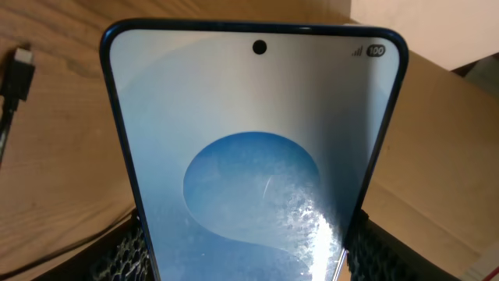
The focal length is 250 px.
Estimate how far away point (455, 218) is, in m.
0.793
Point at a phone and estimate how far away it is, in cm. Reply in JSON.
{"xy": [253, 102], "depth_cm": 6.8}
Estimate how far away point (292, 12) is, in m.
0.436
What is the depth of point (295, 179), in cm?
7.8
